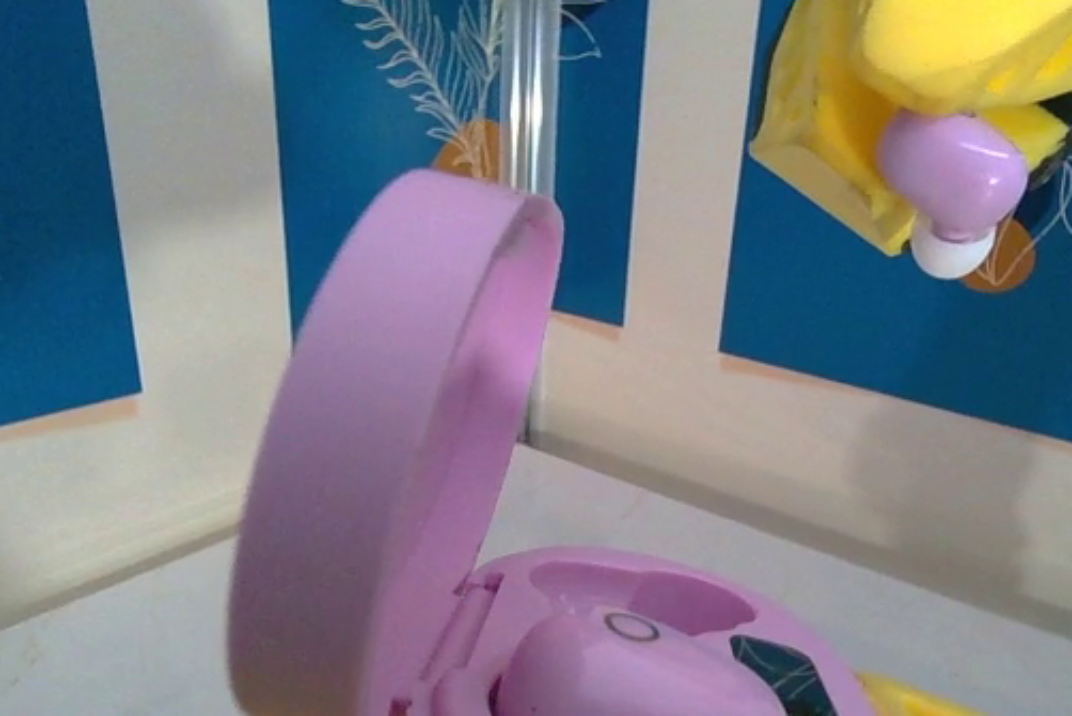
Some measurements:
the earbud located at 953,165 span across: 0.02 meters
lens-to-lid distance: 0.06 meters
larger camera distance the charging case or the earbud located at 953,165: the earbud
